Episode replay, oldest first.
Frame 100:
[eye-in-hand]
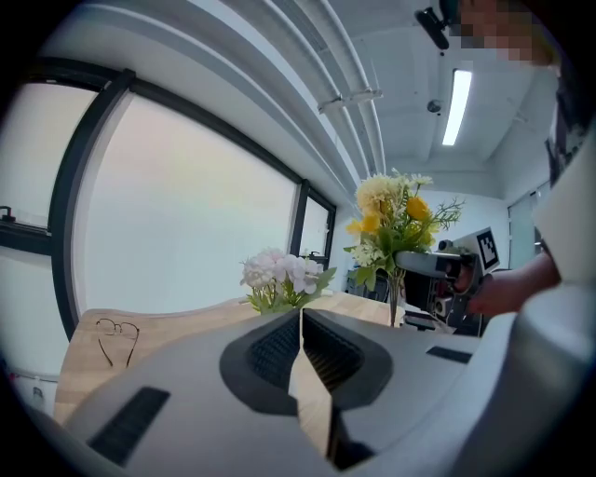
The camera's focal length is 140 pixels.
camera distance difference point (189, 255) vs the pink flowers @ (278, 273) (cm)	54
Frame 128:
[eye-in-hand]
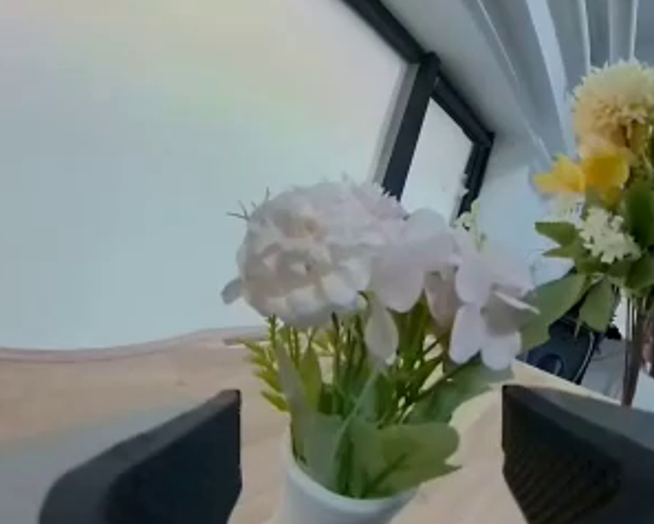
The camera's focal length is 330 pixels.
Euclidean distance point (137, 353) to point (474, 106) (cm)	179
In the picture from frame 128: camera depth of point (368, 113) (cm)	118
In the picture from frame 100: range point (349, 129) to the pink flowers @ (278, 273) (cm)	120
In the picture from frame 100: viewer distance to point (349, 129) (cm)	88
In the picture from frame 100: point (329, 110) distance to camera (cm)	73
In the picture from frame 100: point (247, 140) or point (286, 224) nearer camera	point (247, 140)
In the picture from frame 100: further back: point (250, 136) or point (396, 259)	point (250, 136)
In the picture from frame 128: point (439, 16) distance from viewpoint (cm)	91
